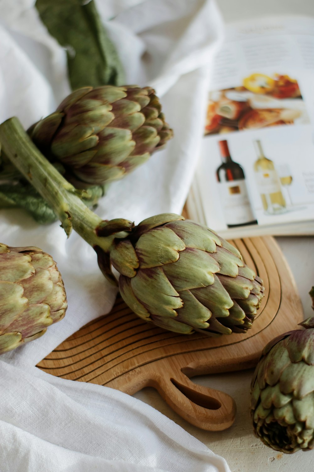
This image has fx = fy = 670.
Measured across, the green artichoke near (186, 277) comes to 2.7 inches.
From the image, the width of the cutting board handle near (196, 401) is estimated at 1.0 inches.
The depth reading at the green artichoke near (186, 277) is 16.5 inches.
